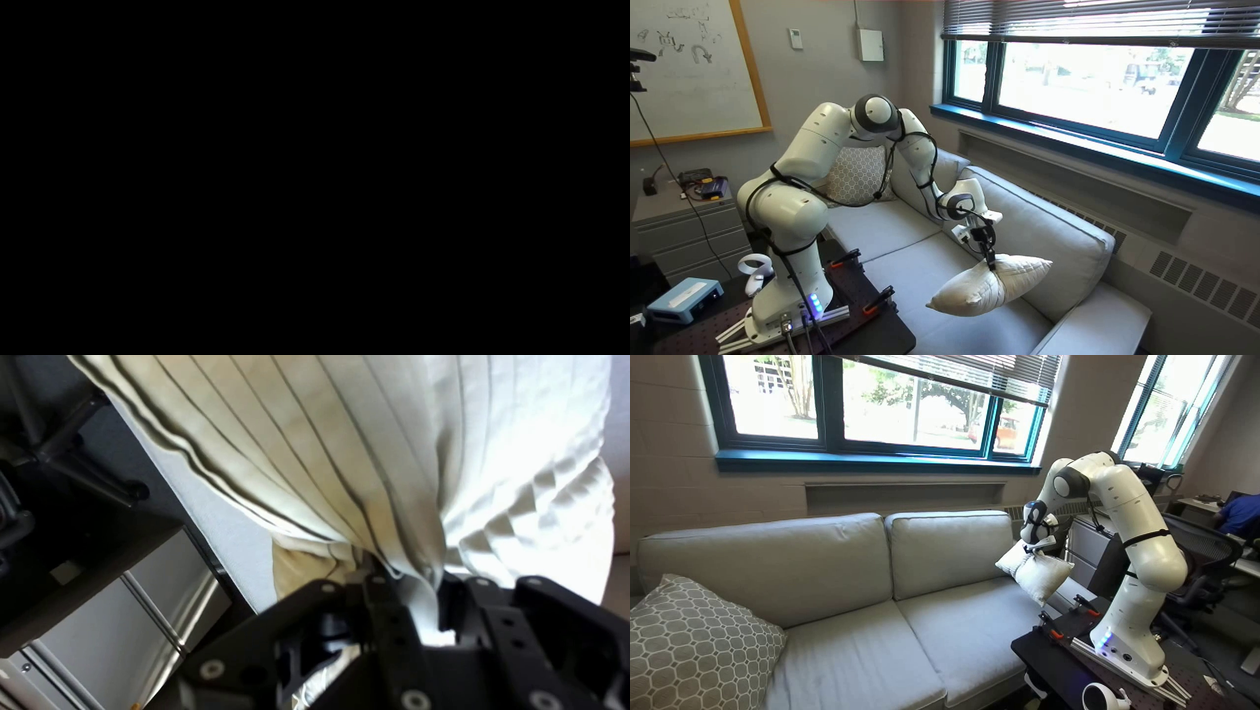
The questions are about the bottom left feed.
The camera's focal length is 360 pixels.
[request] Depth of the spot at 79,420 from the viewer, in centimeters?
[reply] 121.7 centimeters
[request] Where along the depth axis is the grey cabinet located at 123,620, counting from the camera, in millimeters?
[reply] 1086 millimeters
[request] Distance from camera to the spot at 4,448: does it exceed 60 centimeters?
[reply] Yes
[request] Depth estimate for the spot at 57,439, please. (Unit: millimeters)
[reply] 1237 millimeters
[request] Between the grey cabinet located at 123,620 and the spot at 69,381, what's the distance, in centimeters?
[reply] 82.7 centimeters
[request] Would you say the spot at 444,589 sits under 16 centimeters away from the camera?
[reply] Yes
